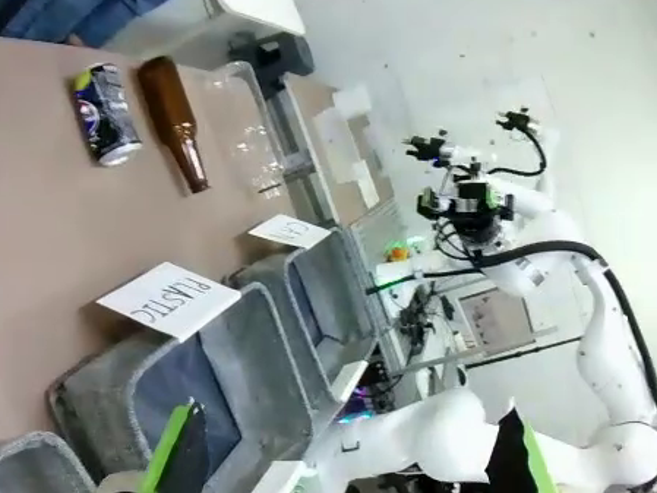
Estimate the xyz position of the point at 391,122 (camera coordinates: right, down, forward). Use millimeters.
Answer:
(415, -824, 3434)

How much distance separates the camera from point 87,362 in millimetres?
459

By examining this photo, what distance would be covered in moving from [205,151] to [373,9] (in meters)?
2.904

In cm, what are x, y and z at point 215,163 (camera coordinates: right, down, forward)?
(-17.5, -13.2, 81.5)

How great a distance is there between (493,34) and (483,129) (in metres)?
0.625

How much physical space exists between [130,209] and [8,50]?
0.775 ft

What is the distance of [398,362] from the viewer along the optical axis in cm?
204.9

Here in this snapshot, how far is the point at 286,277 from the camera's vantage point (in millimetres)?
698

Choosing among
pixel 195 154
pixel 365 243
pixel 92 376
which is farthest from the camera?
pixel 365 243

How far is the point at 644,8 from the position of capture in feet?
8.853

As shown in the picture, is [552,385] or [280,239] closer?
[280,239]

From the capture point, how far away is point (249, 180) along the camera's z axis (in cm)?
90.8

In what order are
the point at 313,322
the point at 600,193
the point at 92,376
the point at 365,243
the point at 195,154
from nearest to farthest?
1. the point at 92,376
2. the point at 195,154
3. the point at 313,322
4. the point at 365,243
5. the point at 600,193

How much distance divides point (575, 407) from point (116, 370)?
135.65 inches

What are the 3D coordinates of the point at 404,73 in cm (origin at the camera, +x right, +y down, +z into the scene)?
(49.6, -113.0, 332.7)

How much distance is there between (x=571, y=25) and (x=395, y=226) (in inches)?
71.38

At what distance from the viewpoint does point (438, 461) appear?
0.830m

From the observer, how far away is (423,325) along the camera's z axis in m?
2.362

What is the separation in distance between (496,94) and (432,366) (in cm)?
188.2

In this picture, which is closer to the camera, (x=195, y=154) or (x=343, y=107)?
(x=195, y=154)

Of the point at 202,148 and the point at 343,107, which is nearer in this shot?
the point at 202,148

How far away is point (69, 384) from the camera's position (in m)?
0.406

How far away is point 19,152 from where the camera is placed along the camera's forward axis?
452 mm
